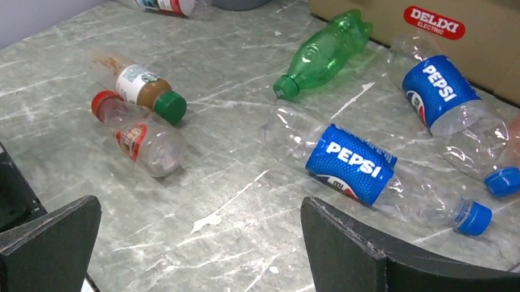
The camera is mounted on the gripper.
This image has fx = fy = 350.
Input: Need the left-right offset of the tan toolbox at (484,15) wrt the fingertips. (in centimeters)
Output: 31.5 centimeters to the right
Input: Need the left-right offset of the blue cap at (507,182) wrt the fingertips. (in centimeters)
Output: 28.8 centimeters to the right
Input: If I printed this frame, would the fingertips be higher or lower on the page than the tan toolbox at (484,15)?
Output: lower
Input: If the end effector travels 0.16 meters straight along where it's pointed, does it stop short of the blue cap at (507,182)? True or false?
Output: false
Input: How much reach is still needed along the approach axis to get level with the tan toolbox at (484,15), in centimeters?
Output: 30.3 centimeters
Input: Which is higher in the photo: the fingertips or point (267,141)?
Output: point (267,141)
